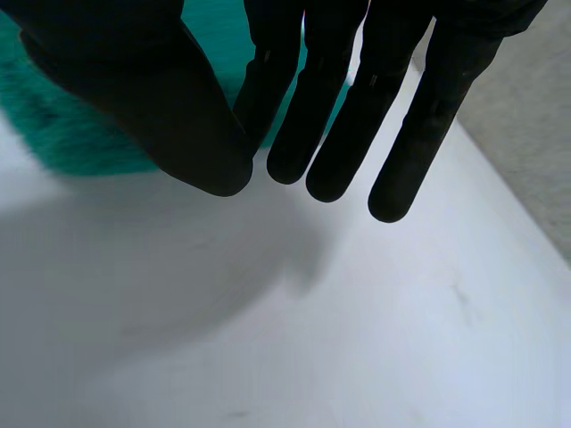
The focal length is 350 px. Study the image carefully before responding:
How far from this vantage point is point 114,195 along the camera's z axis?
13.2cm

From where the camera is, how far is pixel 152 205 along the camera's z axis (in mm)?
140

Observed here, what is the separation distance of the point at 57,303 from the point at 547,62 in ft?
2.05

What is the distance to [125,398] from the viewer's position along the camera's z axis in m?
0.10

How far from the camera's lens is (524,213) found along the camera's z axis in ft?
1.73

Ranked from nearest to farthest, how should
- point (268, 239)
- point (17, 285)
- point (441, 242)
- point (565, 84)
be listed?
point (17, 285)
point (268, 239)
point (441, 242)
point (565, 84)

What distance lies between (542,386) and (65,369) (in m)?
0.31

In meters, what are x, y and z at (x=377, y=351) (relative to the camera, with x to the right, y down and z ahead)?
(0.047, 0.070, 0.174)

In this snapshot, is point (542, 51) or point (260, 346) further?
point (542, 51)

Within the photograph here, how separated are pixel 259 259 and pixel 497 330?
0.21 meters

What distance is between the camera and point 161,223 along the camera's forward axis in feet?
0.45

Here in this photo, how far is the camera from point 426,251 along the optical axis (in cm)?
25.7

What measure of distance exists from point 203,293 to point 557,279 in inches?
19.51

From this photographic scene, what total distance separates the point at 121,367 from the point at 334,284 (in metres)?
0.11

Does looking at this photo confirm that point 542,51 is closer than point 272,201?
No

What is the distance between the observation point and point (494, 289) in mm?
297

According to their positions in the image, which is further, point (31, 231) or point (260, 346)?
point (260, 346)

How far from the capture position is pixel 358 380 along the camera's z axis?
157 mm

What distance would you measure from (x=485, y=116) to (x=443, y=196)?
29.5 cm

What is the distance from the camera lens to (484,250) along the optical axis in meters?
0.33

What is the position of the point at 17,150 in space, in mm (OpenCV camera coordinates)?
(-91, -21, 120)

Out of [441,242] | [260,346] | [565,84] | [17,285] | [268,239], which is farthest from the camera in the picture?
[565,84]

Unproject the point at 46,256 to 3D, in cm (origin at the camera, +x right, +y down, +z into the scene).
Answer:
(-7.3, 1.4, 10.8)
